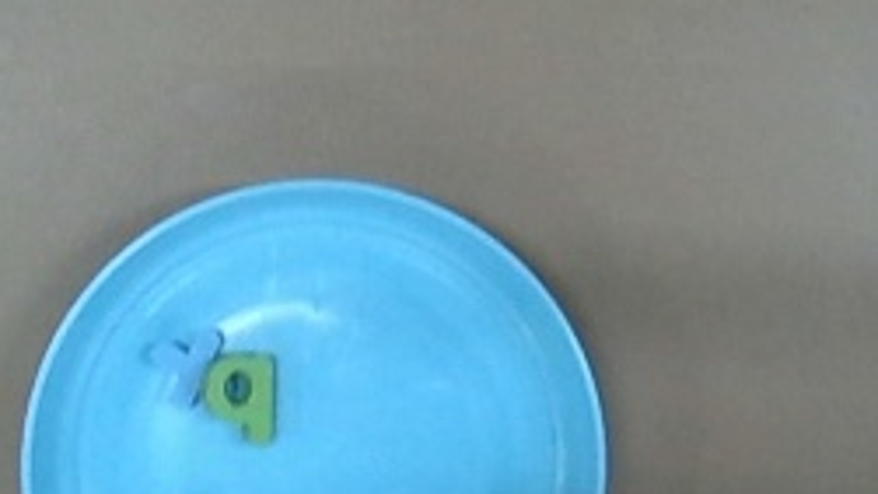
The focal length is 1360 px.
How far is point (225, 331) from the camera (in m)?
0.48
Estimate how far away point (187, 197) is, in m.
0.47
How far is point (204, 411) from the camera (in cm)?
48.1
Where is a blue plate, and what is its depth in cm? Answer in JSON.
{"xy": [316, 453], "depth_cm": 48.9}
